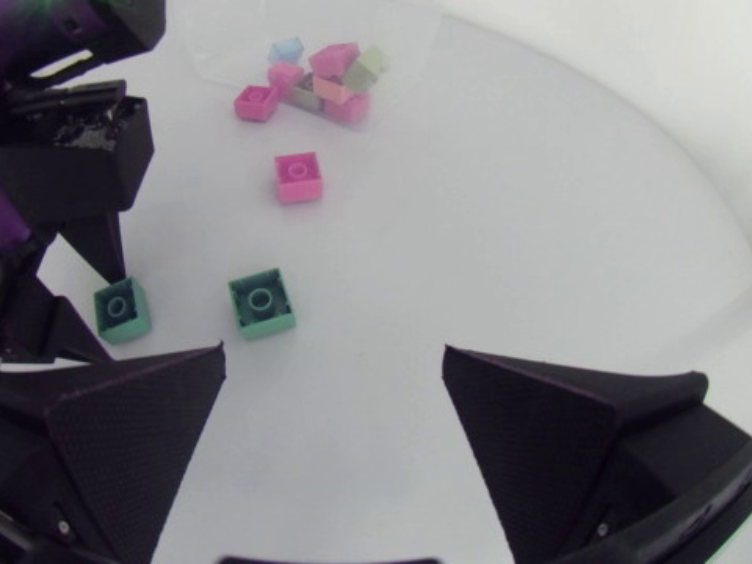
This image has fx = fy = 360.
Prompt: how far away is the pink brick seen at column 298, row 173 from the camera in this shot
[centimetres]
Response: 25.4 centimetres.

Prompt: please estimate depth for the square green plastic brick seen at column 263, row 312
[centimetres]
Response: 19.5 centimetres.

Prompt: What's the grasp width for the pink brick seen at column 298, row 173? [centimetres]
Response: 3.1 centimetres.

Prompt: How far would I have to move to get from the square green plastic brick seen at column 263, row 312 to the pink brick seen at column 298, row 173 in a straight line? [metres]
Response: 0.111 metres.

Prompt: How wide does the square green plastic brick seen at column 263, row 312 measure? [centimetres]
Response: 3.2 centimetres.

